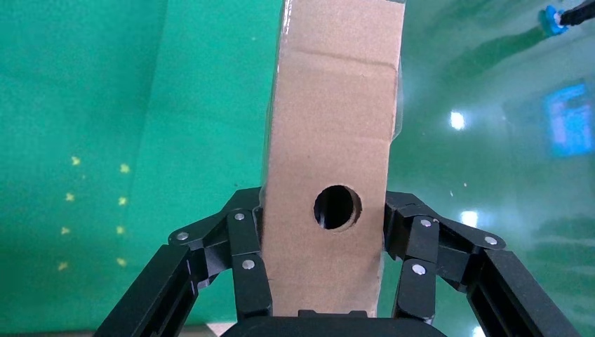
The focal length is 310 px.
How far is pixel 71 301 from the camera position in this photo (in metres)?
0.463

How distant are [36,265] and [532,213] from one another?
1.240m

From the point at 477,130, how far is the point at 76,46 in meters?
1.032

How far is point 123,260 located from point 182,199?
0.448 ft

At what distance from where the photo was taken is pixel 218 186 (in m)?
0.593

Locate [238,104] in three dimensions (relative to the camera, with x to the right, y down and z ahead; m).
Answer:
(-0.130, -0.142, 0.649)

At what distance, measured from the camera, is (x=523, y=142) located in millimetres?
1018

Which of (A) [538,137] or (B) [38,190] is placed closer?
(B) [38,190]

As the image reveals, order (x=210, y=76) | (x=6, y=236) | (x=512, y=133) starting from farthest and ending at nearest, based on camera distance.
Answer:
(x=512, y=133) → (x=210, y=76) → (x=6, y=236)

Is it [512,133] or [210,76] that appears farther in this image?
[512,133]

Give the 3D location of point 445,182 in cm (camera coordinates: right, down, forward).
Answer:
(39.9, 3.0, 83.5)

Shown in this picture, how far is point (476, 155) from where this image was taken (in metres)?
0.911

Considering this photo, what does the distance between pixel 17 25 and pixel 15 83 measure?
105mm

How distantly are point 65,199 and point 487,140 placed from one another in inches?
42.43

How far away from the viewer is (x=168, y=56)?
60.6 cm

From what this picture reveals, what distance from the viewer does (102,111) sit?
54.3 centimetres

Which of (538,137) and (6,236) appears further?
(538,137)

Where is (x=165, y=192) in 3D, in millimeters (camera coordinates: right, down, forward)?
(-247, 37, 561)

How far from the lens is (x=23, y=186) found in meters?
0.470

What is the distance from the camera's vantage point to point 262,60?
0.689 m

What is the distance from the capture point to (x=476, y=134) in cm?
92.8

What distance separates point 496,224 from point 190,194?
844 millimetres

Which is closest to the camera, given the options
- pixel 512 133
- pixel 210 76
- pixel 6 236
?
pixel 6 236
